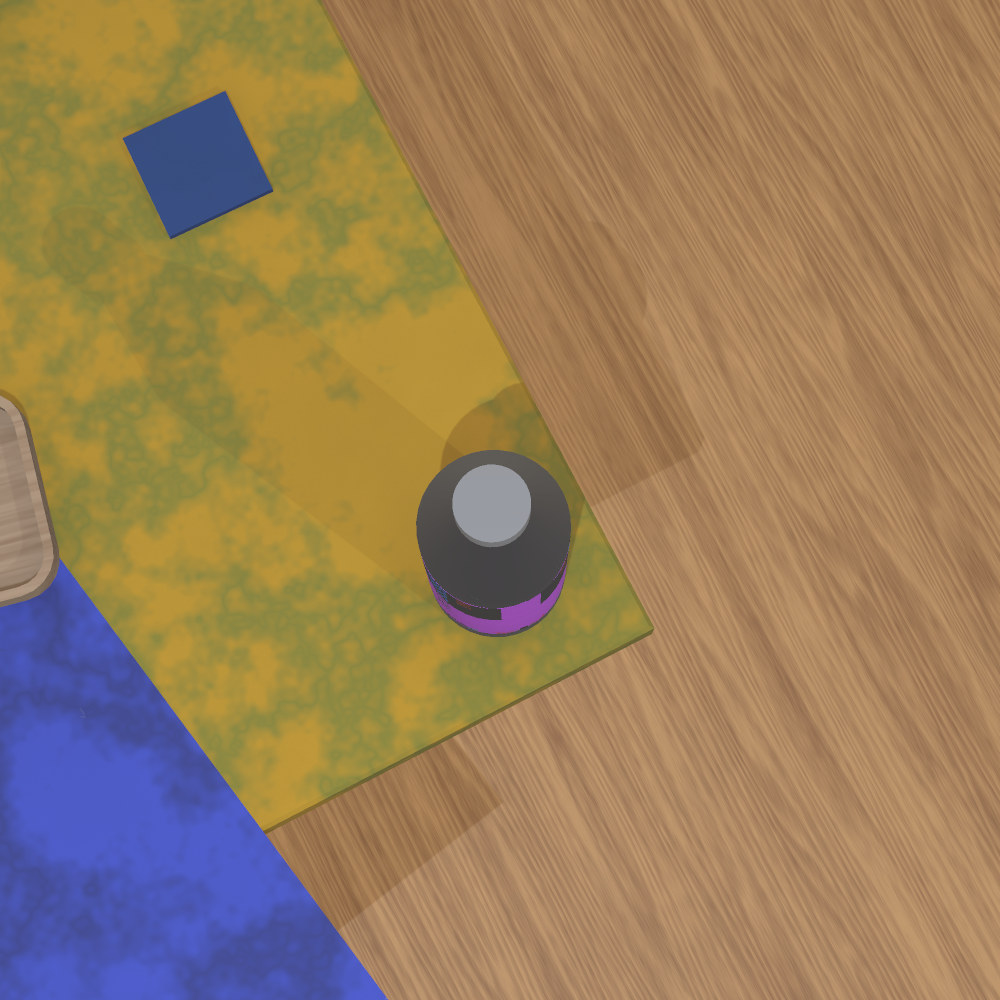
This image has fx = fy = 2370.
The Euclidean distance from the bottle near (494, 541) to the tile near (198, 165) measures 0.310 m.
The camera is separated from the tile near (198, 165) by 1.113 m.
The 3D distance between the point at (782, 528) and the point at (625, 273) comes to 0.243 m.
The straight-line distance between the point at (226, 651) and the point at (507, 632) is 0.130 m.
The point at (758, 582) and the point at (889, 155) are 0.370 m apart.
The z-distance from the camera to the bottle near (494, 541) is 0.897 m.
